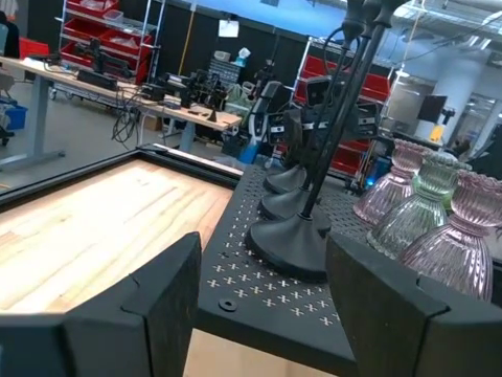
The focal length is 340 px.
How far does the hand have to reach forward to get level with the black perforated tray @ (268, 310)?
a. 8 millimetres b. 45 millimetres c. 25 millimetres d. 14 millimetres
b
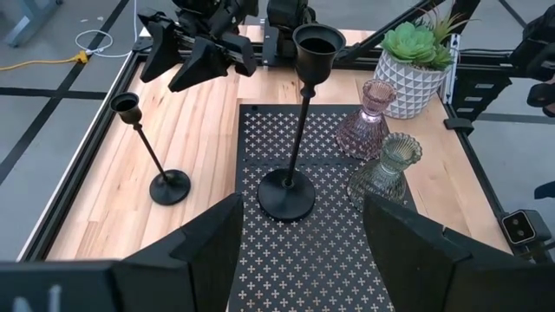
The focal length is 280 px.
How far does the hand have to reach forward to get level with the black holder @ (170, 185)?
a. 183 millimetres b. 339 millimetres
b
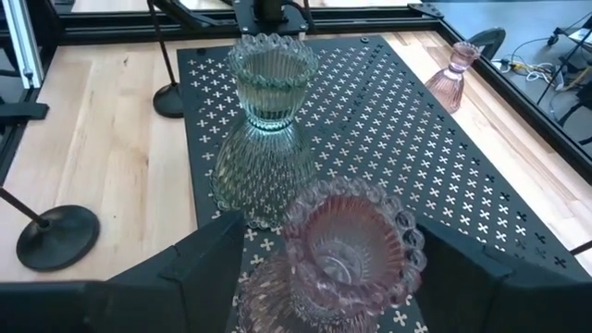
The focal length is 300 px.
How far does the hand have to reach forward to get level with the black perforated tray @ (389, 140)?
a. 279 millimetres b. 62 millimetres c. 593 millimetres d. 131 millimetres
d
